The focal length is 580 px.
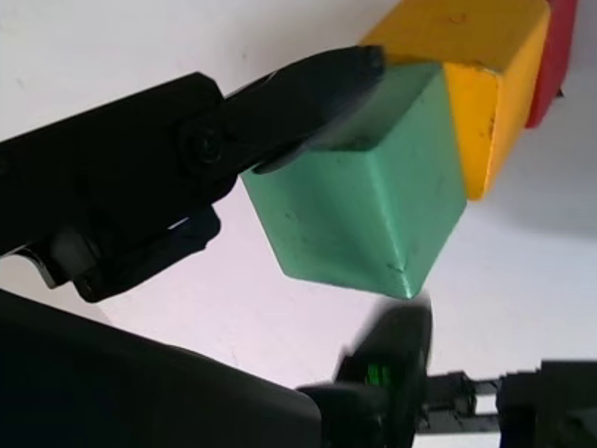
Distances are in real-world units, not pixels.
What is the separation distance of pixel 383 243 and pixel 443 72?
0.054m

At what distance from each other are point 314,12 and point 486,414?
0.211 meters

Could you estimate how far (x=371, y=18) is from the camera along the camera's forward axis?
0.926 ft

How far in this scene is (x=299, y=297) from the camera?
0.463 metres

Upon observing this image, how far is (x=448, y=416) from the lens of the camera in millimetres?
266

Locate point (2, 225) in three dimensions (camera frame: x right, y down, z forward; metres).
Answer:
(-0.039, 0.000, 0.075)

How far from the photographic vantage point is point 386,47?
183mm

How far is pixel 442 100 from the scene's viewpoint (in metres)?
0.170

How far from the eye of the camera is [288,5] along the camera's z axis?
303 millimetres

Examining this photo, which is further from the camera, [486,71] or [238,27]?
[238,27]

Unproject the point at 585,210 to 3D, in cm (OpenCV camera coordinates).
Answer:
(14.0, -0.6, 28.8)

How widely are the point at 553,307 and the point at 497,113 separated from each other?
0.206 m

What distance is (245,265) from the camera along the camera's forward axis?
18.67 inches

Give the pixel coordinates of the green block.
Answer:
(357, 191)

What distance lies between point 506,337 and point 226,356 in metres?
0.322

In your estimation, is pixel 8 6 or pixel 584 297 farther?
pixel 8 6

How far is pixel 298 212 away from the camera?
0.553ft

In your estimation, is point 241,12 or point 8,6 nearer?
point 241,12
